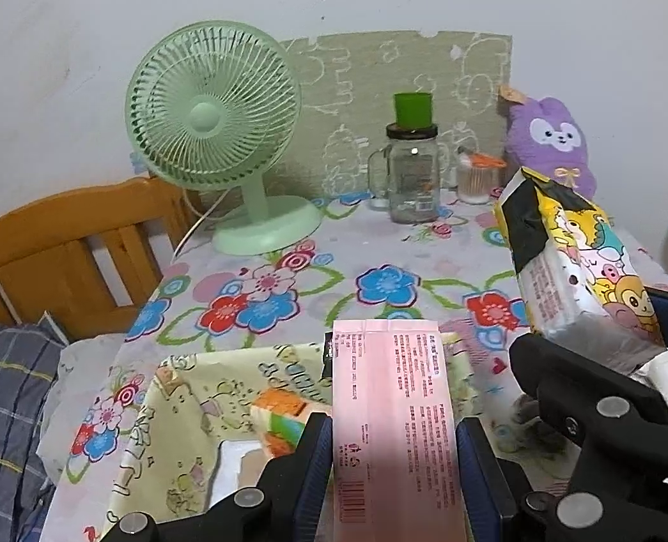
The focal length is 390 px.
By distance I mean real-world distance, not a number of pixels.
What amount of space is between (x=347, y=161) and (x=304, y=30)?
0.242m

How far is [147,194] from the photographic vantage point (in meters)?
0.651

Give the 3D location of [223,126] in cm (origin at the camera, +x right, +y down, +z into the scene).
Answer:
(-12.6, -16.3, 40.8)

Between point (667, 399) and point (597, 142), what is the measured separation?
1.806 ft

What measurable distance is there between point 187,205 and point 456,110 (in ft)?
1.601

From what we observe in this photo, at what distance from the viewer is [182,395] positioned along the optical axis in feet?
0.775

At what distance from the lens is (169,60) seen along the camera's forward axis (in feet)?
1.210

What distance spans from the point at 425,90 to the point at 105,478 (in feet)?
2.170

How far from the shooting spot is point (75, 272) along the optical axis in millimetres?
752

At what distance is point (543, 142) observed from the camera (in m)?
0.511

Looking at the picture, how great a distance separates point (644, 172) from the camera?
59.7 cm

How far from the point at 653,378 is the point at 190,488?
374 mm

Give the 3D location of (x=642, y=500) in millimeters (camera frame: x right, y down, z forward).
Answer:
(51, 37, 42)

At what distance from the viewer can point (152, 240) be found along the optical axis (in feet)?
2.414

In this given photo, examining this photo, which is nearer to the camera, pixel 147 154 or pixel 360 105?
pixel 147 154

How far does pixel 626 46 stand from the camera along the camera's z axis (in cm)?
47.5

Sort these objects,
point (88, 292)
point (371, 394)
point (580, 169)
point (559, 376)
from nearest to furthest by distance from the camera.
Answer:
point (559, 376) < point (371, 394) < point (580, 169) < point (88, 292)

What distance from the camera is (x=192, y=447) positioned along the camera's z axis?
234 millimetres

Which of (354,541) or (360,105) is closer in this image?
(354,541)

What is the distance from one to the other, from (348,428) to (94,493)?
0.951ft

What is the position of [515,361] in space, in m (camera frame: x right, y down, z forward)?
(0.053, 0.026, 0.104)

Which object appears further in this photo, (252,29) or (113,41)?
(113,41)

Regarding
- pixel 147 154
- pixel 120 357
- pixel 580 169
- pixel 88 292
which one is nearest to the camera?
pixel 120 357
